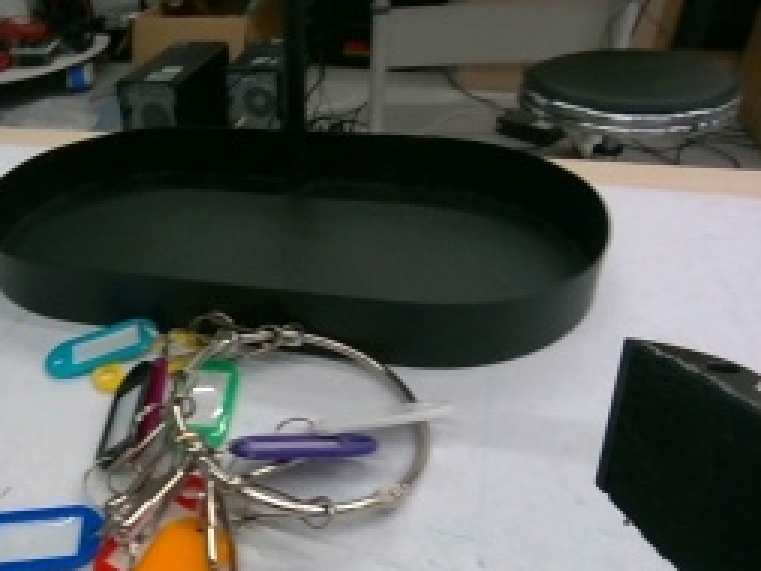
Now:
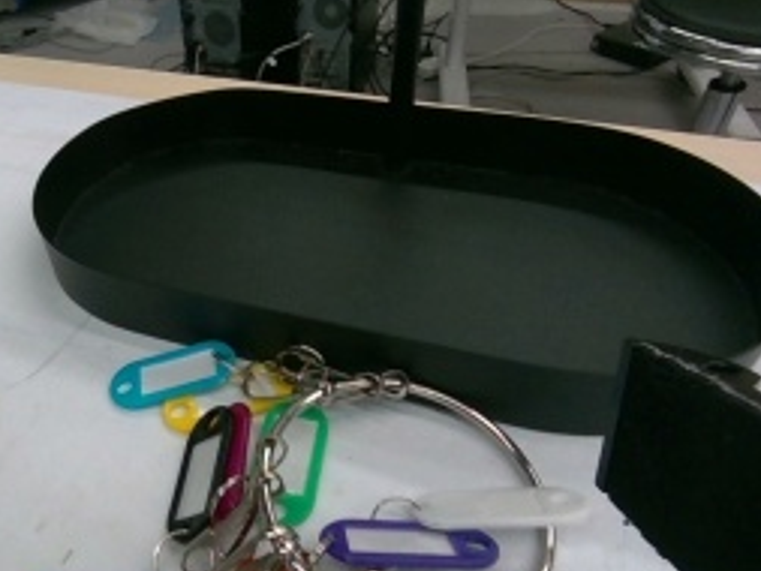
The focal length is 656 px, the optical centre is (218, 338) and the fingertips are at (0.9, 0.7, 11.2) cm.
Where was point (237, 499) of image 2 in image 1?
[154, 424]
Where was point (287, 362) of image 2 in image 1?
[202, 327]
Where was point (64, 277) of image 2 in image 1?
[5, 281]
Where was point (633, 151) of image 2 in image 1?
[492, 159]
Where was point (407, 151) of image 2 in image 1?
[307, 173]
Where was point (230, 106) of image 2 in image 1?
[152, 144]
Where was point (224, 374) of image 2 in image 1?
[147, 340]
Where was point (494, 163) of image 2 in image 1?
[380, 178]
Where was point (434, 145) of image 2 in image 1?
[329, 168]
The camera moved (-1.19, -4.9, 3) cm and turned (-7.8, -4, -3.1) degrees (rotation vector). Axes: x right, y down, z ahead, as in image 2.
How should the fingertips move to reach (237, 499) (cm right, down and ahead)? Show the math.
Match in image 1: (154, 424)
Lens distortion: small
With the camera's turn undone = (154, 424) rotated by (7.8, 4, 3.1) degrees = (198, 332)
Disparity in y = 332 − 499 = -167 px
Pixels from centre = 332 − 338 = -6 px
Depth = (focal length × move down − pixels from centre × move ahead) ÷ disparity = (656 × (-4.9) − (-6) × 3) ÷ (-167) = (-3214.4 − (-18)) ÷ (-167) = -3196.4 ÷ (-167) = 19.1 cm
Right of the camera = (x − centre x) × depth ÷ focal length = (237 − 218) × 19.1 ÷ 656 = 0.6 cm
Down from the camera = (y − centre y) × depth ÷ focal length = (499 − 338) × 19.1 ÷ 656 = 4.7 cm
Offset = (right, down, depth) − fingertips = (0.6, 4.7, 19.1) − (0.9, 0.7, 11.2) = (-0.3, 4.0, 7.9) cm
Between the fingers? no
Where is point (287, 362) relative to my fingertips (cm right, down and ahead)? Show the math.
Match in image 1: (202, 327)
Lens distortion: small
With the camera's turn undone = (202, 327) rotated by (7.8, 4, 3.1) degrees = (251, 237)
Disparity in y = 237 − 362 = -125 px
Pixels from centre = 237 − 338 = -101 px
Depth = (focal length × move down − pixels from centre × move ahead) ÷ disparity = (656 × (-4.9) − (-101) × 3) ÷ (-125) = (-3214.4 − (-303)) ÷ (-125) = -2911.4 ÷ (-125) = 23.3 cm
Right of the camera = (x − centre x) × depth ÷ focal length = (287 − 218) × 23.3 ÷ 656 = 2.5 cm
Down from the camera = (y − centre y) × depth ÷ focal length = (362 − 338) × 23.3 ÷ 656 = 0.9 cm
Offset = (right, down, depth) − fingertips = (2.5, 0.9, 23.3) − (0.9, 0.7, 11.2) = (1.6, 0.2, 12.1) cm
Between the fingers? no
